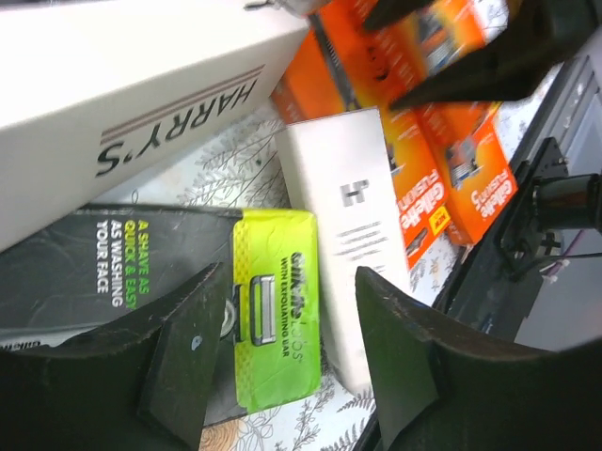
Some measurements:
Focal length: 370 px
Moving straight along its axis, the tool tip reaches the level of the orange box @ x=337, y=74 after 15.8 cm.
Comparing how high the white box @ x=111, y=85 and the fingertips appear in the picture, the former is higher.
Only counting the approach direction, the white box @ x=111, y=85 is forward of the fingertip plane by 1.4 cm.
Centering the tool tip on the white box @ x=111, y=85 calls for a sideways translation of 4.9 cm to the left.
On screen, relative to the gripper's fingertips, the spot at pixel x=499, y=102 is higher.
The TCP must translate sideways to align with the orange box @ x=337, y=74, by 3.0 cm to the right.
